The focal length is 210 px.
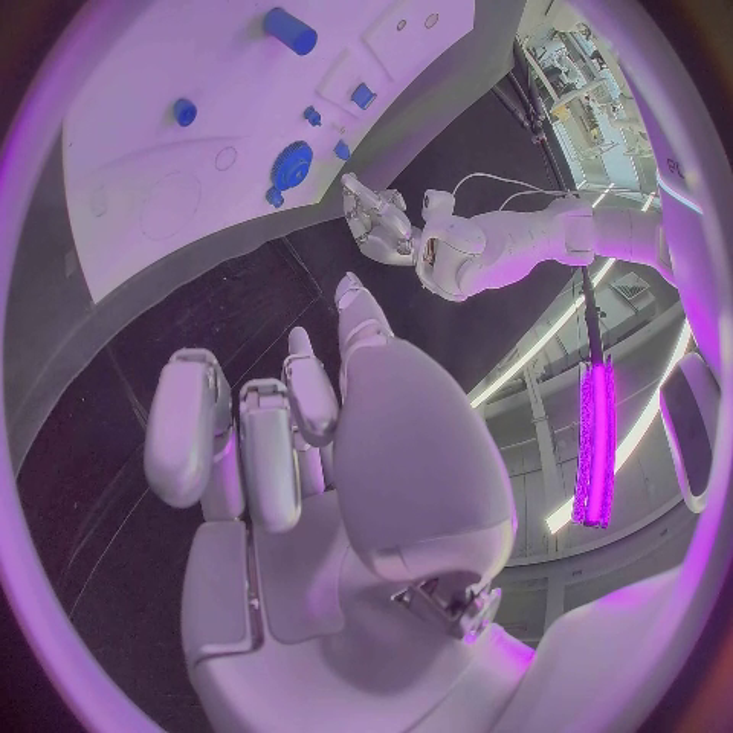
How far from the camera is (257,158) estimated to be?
0.162m

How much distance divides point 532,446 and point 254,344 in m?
3.098

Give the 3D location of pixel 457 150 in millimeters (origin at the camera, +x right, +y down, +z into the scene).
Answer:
(342, -606, 520)

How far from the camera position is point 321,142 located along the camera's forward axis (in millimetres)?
219

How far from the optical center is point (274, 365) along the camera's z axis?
0.832 meters

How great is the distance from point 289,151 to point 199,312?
2.049ft

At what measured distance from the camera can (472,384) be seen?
1.252 meters

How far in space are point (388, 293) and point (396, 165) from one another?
58.1 cm

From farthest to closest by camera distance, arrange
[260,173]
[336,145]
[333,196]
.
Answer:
1. [333,196]
2. [336,145]
3. [260,173]

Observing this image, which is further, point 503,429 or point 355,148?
point 503,429

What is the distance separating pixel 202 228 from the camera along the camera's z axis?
0.175 metres

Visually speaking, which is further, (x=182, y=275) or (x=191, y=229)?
(x=182, y=275)

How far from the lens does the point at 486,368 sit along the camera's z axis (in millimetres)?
1201

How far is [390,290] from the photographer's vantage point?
105.6 centimetres

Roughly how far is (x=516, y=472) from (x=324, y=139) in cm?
313.5

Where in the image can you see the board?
(138, 124)

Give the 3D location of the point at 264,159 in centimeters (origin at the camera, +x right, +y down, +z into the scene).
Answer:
(-10.7, -18.7, 17.3)

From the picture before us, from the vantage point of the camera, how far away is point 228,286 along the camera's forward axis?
2.183ft
